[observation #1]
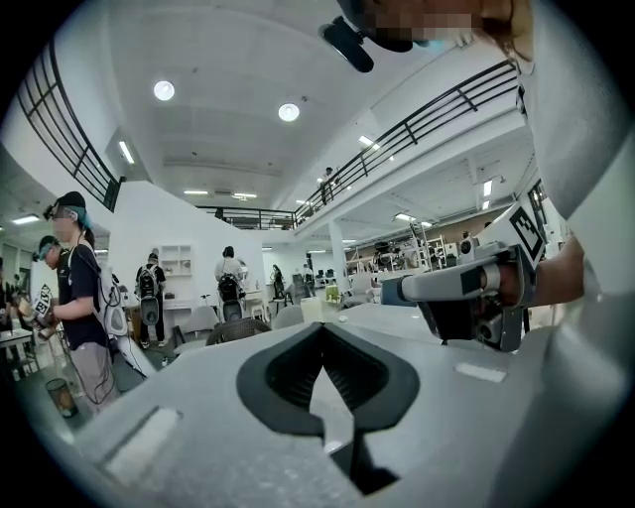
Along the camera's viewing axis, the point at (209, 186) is 6.1m out.
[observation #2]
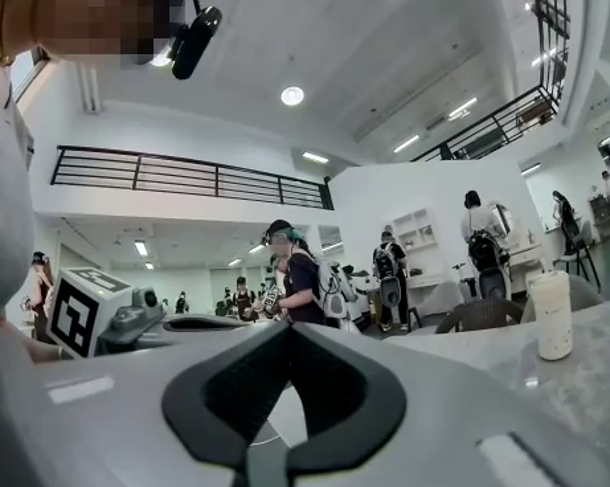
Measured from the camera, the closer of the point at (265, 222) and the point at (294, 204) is the point at (265, 222).
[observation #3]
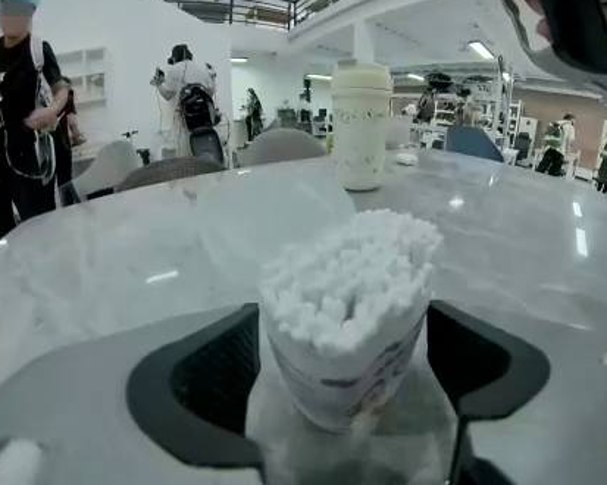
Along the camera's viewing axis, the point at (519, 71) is 2.8m out.
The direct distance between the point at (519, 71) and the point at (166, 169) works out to 7.1m.
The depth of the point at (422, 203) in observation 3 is 0.3m.
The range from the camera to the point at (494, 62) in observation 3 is 1.3m.
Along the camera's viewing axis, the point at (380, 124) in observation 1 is 3.0m out.
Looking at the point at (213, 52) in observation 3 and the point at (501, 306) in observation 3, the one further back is the point at (213, 52) in observation 3.
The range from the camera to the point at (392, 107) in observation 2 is 5.5m.
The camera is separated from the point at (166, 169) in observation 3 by 0.9m.
